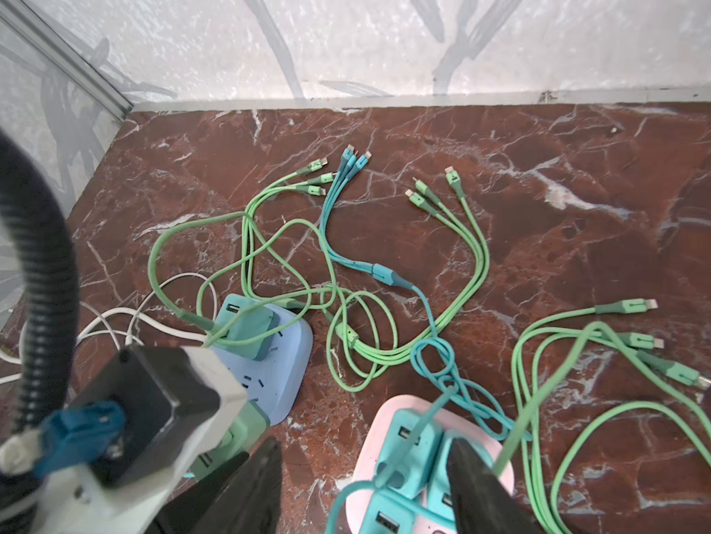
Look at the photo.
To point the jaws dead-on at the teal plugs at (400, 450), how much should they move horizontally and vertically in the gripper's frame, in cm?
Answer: right by 2.4; down by 7.4
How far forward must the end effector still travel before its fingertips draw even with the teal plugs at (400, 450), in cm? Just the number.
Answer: 5.2
